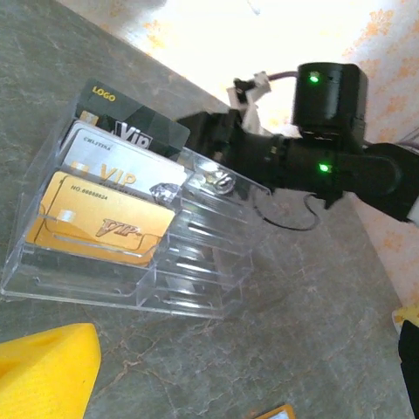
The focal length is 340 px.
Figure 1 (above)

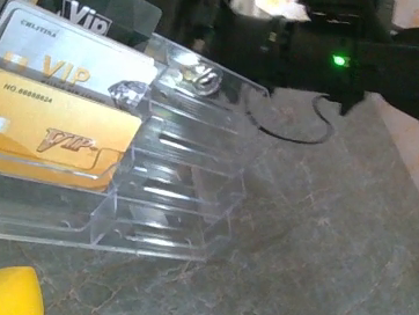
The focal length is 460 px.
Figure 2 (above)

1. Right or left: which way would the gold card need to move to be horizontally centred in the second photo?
right
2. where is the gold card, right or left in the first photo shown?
left
